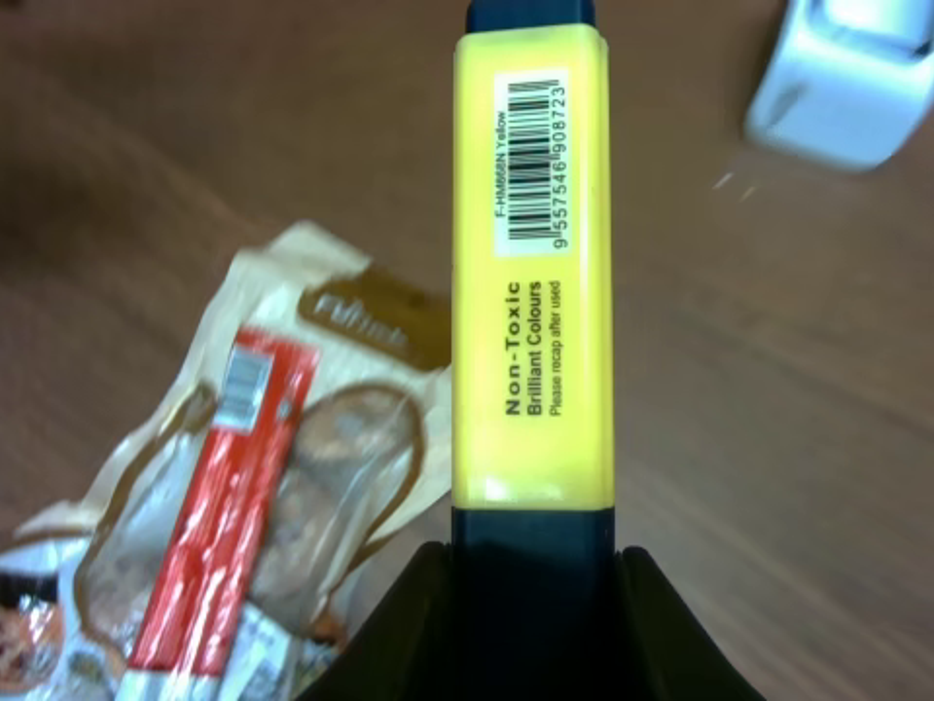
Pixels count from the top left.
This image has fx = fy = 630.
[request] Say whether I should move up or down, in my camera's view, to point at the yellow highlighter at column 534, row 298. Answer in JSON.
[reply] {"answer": "up"}
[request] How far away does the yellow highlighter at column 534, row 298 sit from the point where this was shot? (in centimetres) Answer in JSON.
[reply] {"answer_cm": 8.8}
